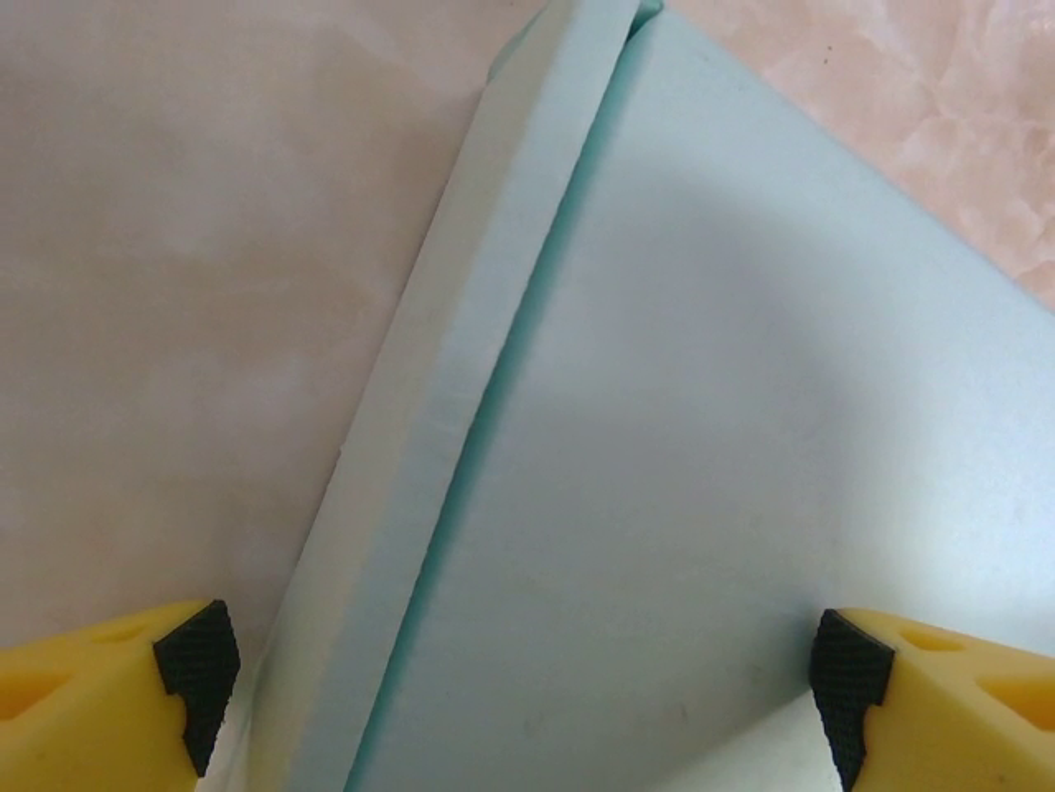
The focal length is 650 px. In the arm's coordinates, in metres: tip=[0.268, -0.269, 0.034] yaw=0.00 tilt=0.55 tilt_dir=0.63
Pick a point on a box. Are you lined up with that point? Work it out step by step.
Box: pixel (711, 462)
Going straight down, the gripper lands at: (522, 638)
Offset right in the image: about 0.021 m
Offset up in the image: about 0.027 m
Image right, in the arm's axes = (cos(yaw), sin(yaw)) = (cos(0.00), sin(0.00)) = (1.000, 0.000)
Image up, in the arm's axes = (-sin(yaw), cos(yaw)) = (0.000, 1.000)
Move = offset right * image right + offset up * image up = 0.021 * (1.000, 0.000) + 0.027 * (0.000, 1.000) = (0.021, 0.027) m
Target = tip + move = (0.268, -0.269) + (0.021, 0.027) = (0.289, -0.242) m
Length of the move = sqrt(0.021^2 + 0.027^2) = 0.034 m
Lined up (within 0.02 m)? 0.034 >= 0.02, so no
